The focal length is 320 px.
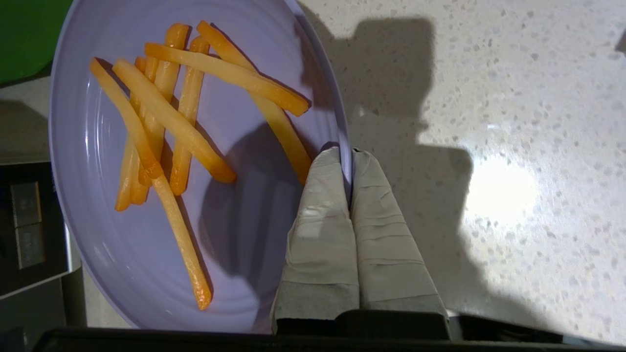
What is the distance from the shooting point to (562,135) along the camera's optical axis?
0.574 ft

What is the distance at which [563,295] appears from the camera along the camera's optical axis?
182 mm

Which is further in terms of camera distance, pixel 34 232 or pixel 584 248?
pixel 34 232

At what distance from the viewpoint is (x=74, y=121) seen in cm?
19.6

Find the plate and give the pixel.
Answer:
(147, 274)

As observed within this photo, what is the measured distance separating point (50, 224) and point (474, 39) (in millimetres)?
339

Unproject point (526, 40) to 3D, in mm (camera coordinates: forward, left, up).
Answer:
(176, -120, 76)

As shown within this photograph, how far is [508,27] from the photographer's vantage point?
17.9cm

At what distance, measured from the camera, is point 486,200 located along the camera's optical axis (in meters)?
0.19

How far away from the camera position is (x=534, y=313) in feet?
0.62

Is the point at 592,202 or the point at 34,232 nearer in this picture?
the point at 592,202

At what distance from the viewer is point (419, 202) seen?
0.666 feet

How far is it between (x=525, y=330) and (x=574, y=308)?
3.0cm

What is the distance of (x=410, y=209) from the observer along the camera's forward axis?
0.20 metres

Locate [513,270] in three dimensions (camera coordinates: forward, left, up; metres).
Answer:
(0.190, -0.121, -0.058)

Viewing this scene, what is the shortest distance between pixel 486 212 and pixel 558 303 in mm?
67

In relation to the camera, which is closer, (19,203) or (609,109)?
(609,109)
